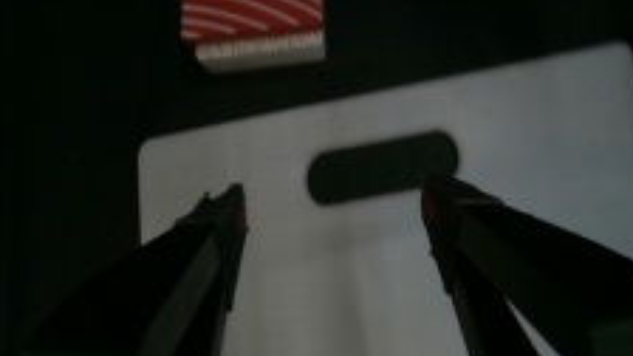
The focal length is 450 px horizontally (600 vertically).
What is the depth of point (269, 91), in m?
0.264
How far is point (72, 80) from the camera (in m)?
0.280
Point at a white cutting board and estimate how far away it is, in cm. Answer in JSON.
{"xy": [402, 323], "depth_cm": 23.2}
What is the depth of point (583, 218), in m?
0.232
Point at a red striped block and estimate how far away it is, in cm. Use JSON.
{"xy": [252, 18], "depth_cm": 24.6}
